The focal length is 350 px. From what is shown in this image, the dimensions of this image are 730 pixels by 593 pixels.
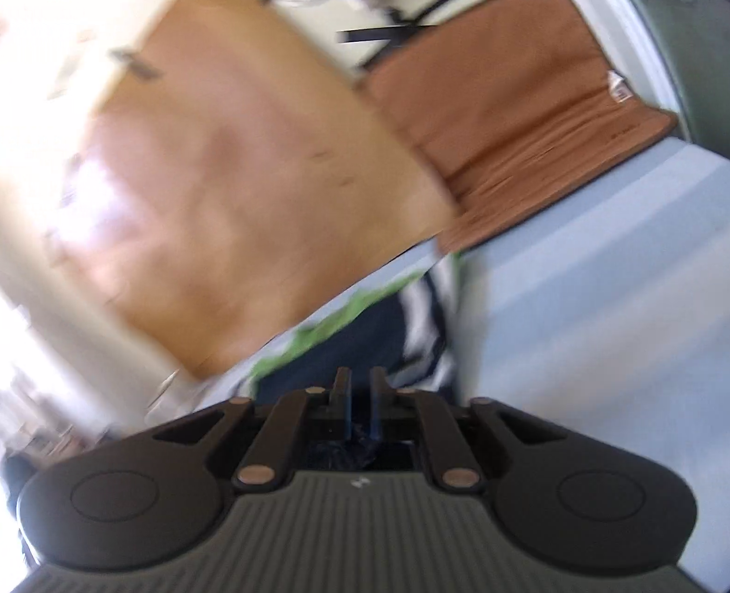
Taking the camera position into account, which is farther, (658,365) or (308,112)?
(308,112)

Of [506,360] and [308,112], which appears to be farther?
[308,112]

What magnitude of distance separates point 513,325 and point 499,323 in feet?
0.046

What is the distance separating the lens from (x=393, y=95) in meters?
0.366

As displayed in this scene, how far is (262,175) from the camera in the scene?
1.548 ft

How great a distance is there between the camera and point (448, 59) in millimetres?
325

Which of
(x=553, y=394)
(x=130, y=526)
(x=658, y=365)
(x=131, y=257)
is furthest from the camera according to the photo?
(x=131, y=257)

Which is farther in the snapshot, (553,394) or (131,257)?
(131,257)

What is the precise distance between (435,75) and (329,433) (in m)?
0.399

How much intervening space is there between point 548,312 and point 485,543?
0.204 metres

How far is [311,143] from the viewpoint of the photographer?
0.429 meters

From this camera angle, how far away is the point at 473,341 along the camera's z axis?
0.249 meters

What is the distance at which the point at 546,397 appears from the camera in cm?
16.7

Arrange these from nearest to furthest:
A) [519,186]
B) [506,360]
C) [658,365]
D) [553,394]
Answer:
[658,365] < [553,394] < [506,360] < [519,186]

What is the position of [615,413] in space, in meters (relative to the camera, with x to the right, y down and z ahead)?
(0.122, 0.057, 0.129)

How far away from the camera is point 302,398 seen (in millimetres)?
88

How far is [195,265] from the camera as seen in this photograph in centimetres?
58.9

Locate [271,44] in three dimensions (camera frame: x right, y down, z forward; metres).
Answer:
(-0.125, -0.338, 0.361)

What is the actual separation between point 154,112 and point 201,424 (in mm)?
587

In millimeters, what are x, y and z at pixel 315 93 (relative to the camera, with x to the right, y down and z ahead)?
(-64, -263, 389)

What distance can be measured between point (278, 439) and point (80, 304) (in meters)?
1.026

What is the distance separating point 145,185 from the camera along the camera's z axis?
514 mm
